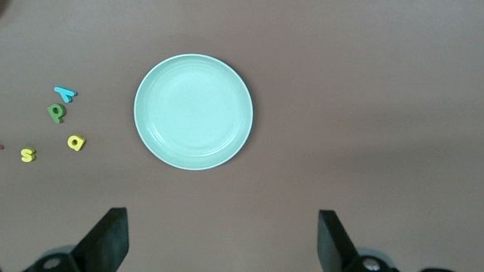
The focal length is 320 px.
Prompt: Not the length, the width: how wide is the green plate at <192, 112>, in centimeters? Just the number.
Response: 20.0

